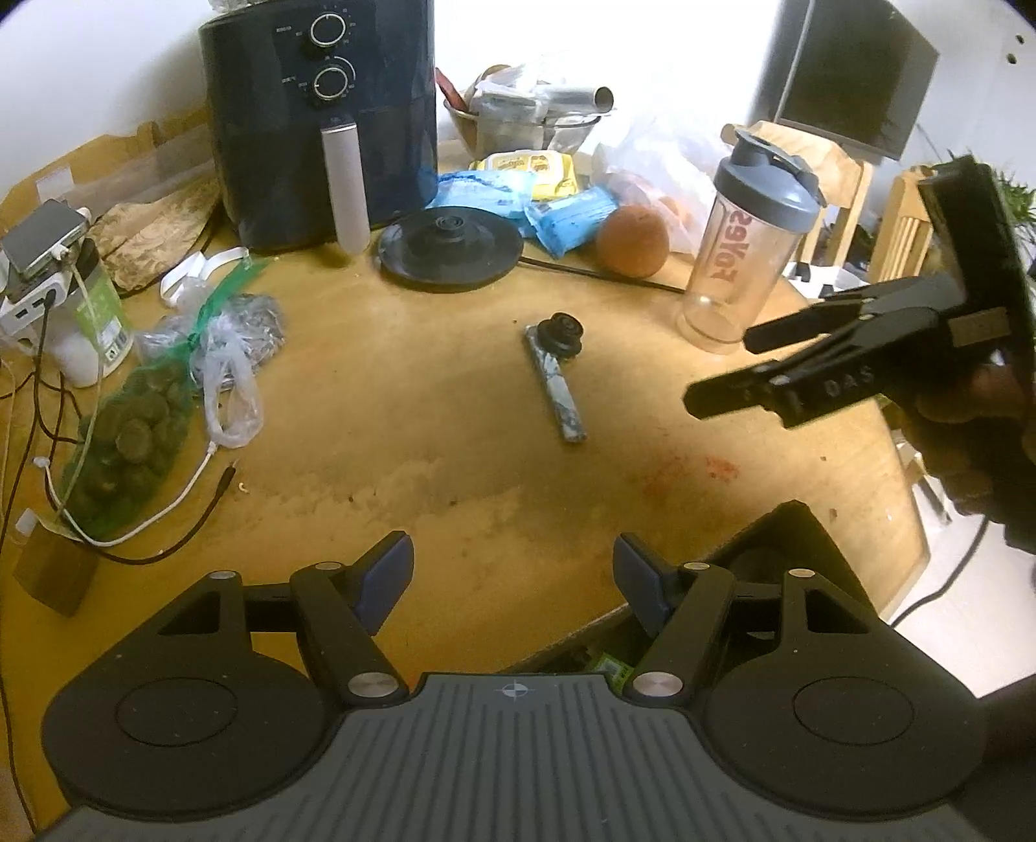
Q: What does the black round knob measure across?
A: 40 mm
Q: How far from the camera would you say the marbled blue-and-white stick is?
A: 369 mm
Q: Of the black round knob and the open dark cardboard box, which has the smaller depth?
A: the open dark cardboard box
